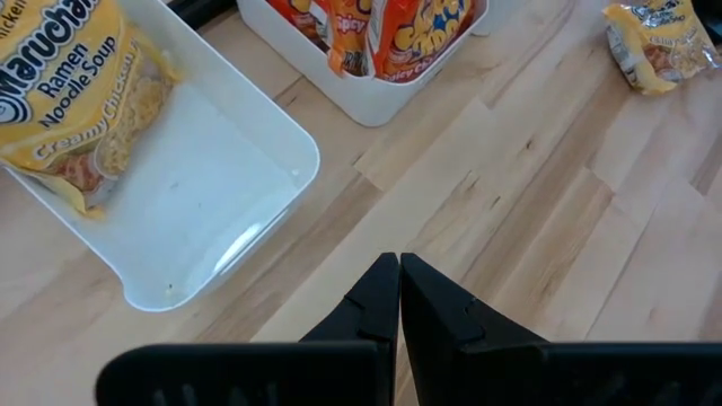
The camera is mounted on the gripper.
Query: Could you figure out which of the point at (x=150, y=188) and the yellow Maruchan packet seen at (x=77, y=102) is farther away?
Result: the point at (x=150, y=188)
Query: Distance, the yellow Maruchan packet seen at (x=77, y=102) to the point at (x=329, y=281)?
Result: 0.20 metres
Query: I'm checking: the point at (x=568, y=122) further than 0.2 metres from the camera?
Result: yes
